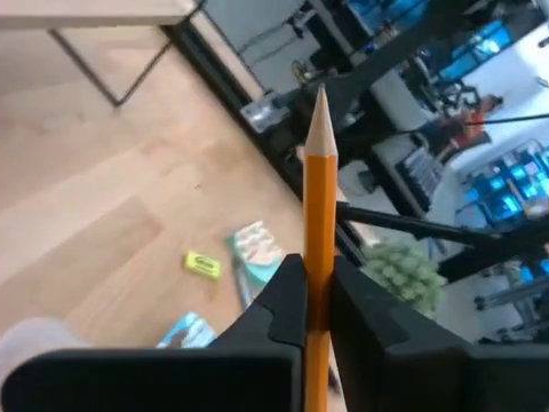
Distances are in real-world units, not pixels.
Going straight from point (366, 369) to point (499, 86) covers one hundred ninety-seven inches.
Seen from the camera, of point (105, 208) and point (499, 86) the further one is point (499, 86).
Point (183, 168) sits nineteen inches from the camera.
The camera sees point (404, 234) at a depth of twenty-five inches.
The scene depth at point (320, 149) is three inches.
